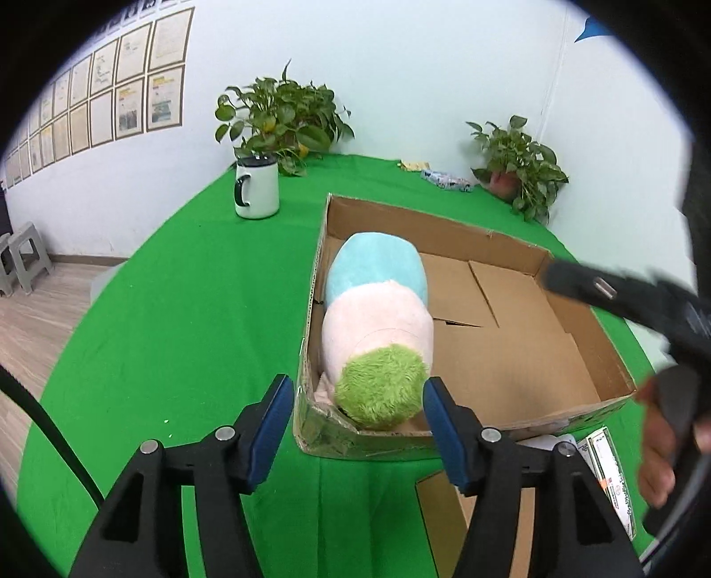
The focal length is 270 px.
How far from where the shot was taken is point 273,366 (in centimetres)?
26.4

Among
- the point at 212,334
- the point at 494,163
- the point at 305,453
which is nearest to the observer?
the point at 305,453

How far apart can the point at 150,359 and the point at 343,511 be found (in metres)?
0.25

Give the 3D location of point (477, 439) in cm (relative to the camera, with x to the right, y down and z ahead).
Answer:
(3.9, 4.4, 7.4)

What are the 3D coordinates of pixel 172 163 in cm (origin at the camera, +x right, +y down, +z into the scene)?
(-104.6, -79.9, 109.9)

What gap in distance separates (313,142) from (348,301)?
0.85 meters

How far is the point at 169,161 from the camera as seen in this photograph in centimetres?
108.5

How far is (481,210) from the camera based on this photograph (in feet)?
2.66

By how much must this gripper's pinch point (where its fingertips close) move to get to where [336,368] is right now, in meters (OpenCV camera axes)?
(-0.014, 0.006, 0.040)

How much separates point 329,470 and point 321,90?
121.9 centimetres

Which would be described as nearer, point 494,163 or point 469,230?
point 469,230

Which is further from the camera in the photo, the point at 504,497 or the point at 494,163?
the point at 494,163

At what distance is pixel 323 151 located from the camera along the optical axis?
1.08m

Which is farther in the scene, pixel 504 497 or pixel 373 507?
pixel 373 507

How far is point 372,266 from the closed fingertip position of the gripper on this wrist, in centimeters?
12.0

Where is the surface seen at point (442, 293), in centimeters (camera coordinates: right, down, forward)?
(12.7, -1.7, 39.2)

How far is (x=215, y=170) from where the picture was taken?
3.800 feet

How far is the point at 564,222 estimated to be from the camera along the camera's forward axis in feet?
2.69

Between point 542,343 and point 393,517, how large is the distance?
33.7 cm

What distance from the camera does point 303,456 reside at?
202mm

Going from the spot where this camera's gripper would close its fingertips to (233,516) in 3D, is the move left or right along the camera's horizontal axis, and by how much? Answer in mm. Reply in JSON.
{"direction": "left", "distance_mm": 28}

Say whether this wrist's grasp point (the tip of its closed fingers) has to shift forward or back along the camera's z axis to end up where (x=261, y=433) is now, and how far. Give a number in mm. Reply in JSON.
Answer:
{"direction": "back", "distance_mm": 54}

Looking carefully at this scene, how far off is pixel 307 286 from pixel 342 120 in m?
1.04

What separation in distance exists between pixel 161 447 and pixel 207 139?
1.51m

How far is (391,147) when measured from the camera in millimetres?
1097

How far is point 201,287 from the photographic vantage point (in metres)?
0.33

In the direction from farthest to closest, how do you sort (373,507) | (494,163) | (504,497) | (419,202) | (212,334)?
1. (494,163)
2. (419,202)
3. (212,334)
4. (373,507)
5. (504,497)
